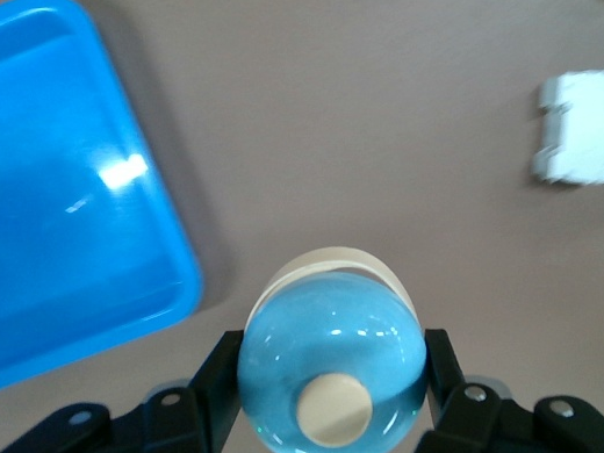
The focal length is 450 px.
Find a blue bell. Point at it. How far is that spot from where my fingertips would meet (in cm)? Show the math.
Where the fingertips would meet: pixel (334, 349), depth: about 16.4 cm
Blue bell: pixel (333, 375), depth: about 11.4 cm
Ahead = object depth - fingertip depth = 11.4 - 16.4 = -5.0 cm
Right of the fingertips: about 0.3 cm
Down from the fingertips: about -1.1 cm
Straight-line distance = sqrt(ahead^2 + right^2 + down^2) = sqrt((-5.0)^2 + 0.3^2 + (-1.1)^2) = 5.1 cm
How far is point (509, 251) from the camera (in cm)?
36.4
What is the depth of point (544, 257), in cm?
36.4
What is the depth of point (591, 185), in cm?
35.6
